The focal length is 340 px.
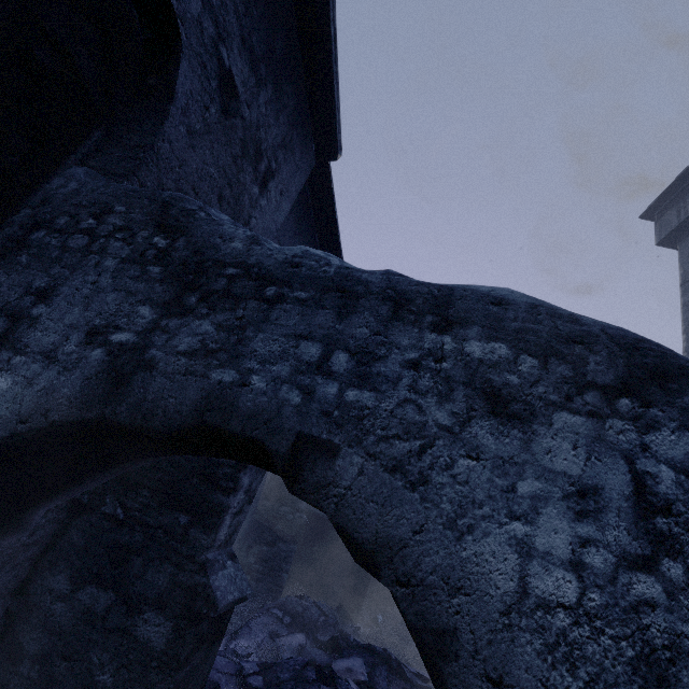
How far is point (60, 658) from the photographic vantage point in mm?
2234

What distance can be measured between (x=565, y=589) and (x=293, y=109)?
4.82 meters

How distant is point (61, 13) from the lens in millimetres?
2012

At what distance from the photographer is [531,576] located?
3.08 feet

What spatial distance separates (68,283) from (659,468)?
8.39 ft

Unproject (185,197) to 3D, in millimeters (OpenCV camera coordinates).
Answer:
(-943, -873, 2047)

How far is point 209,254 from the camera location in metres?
1.73

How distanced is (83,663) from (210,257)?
8.95ft

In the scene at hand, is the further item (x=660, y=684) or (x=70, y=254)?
(x=70, y=254)

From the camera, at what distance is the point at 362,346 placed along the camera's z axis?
1.35m

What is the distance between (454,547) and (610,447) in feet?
1.92

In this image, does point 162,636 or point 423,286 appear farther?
point 162,636

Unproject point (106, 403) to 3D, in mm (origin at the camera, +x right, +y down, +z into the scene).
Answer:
(-967, 238, 1396)

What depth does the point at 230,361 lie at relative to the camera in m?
1.41

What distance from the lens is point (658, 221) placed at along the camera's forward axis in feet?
38.3

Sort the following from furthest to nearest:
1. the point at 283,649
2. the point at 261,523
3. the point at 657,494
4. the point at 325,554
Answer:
the point at 325,554, the point at 261,523, the point at 283,649, the point at 657,494

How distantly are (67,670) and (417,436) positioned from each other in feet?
9.48

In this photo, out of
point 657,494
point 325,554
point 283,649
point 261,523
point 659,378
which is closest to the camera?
point 657,494

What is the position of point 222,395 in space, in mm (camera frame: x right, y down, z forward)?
(-474, 198, 1336)

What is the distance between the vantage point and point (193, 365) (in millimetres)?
1432

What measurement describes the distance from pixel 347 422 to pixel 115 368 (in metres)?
1.03

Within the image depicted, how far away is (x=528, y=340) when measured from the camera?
1.27 metres

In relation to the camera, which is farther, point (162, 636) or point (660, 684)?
point (162, 636)
